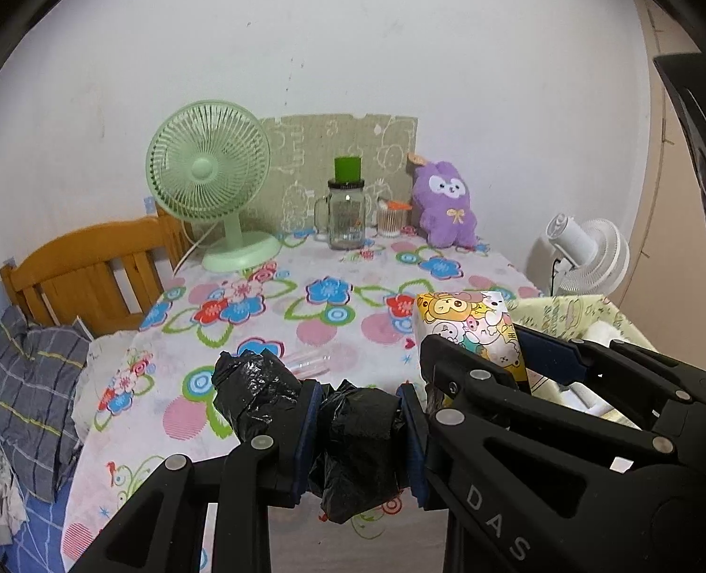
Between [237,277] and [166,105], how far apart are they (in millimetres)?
469

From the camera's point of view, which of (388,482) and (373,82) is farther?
(373,82)

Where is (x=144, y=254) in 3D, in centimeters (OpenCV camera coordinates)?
(-54.2, -9.6, 61.3)

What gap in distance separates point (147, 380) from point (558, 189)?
1109 mm

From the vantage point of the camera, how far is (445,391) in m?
0.095

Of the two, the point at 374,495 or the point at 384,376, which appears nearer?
the point at 374,495

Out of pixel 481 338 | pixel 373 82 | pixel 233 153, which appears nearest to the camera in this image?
pixel 481 338

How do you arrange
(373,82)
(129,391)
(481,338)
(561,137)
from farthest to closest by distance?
(561,137)
(373,82)
(129,391)
(481,338)

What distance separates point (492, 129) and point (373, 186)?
365mm

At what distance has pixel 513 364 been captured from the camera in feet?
0.378

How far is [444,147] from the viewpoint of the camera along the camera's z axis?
64.0 cm

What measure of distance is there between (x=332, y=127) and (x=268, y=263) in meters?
0.338

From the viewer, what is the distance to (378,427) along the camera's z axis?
88 millimetres

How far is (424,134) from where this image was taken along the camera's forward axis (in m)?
0.619

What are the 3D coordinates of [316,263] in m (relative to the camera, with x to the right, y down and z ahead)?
(-0.068, -0.044, 0.542)

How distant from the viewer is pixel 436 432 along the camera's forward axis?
0.057m

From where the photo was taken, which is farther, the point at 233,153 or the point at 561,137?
the point at 561,137

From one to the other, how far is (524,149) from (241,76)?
74.5cm

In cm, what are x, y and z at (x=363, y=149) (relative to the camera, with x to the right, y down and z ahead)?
(2.4, -32.2, 62.4)

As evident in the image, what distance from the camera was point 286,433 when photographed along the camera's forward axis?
75mm

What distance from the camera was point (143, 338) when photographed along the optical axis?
355mm

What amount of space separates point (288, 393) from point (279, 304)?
0.326m

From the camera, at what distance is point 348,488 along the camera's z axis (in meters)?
0.081
